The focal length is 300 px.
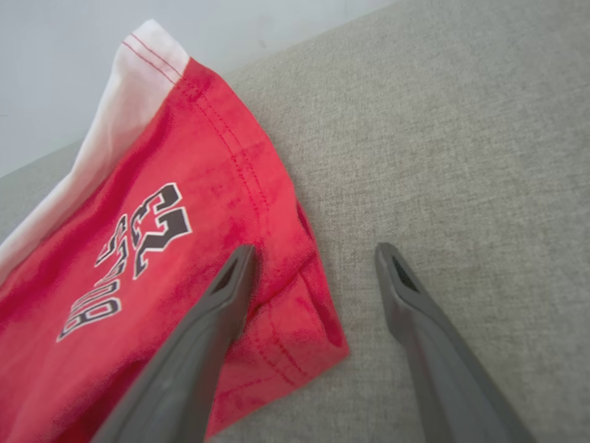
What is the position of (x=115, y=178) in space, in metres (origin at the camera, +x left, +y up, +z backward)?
(0.089, 0.022, -0.158)

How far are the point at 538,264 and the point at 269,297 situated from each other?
0.078 m

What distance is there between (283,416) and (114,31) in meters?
0.422

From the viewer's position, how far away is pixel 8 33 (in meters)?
0.356

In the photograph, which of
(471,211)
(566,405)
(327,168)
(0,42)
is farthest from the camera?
(0,42)

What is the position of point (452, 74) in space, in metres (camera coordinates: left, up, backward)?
(-0.064, 0.061, -0.117)

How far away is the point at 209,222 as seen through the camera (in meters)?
0.119

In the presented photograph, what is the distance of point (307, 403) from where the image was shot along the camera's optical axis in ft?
0.272

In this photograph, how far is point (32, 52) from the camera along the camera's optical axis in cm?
37.7

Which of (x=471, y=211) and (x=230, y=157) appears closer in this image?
(x=471, y=211)

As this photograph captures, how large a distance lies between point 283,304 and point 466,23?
0.484 ft

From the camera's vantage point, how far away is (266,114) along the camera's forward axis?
5.82 inches

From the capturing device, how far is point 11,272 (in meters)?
0.170

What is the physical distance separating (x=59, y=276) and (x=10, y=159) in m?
0.597

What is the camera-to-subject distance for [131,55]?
13.7 centimetres

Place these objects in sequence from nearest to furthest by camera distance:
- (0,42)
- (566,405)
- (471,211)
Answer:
(566,405), (471,211), (0,42)

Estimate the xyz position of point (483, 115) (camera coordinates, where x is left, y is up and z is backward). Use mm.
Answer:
(-68, 38, -102)

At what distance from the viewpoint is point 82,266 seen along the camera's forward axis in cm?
16.0

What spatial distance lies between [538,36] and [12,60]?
54.6 cm

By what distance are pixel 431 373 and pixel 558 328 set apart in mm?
36

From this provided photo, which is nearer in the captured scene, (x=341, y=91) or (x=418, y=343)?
(x=418, y=343)

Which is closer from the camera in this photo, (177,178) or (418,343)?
(418,343)

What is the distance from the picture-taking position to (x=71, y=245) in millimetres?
164
